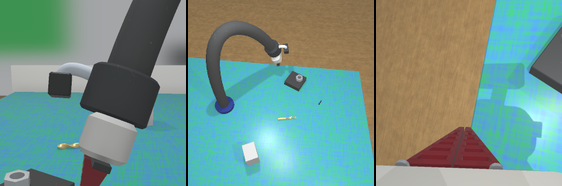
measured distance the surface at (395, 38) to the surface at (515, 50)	1530 millimetres
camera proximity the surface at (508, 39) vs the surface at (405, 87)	The surface at (508, 39)
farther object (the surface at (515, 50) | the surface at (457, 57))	The surface at (457, 57)
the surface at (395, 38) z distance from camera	1388 millimetres
